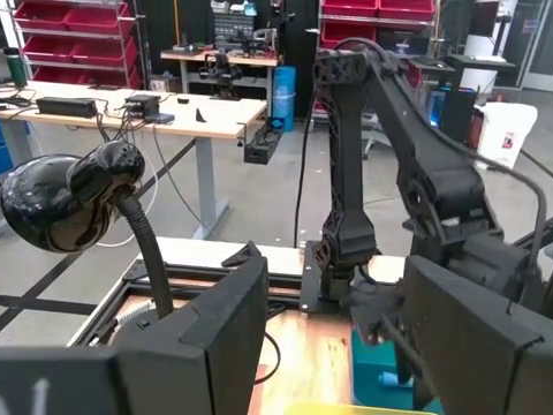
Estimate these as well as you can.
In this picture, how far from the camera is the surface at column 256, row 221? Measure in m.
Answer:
About 2.578 metres.
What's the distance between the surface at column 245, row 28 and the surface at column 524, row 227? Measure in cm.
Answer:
Roughly 347.3 centimetres in a straight line.
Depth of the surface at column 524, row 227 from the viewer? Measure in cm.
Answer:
Estimated at 259.7 centimetres.
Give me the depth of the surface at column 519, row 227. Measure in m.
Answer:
It's roughly 2.596 metres from the lens.
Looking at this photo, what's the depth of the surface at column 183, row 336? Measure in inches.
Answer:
It's 2.5 inches away.
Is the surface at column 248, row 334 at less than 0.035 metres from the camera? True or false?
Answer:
False.
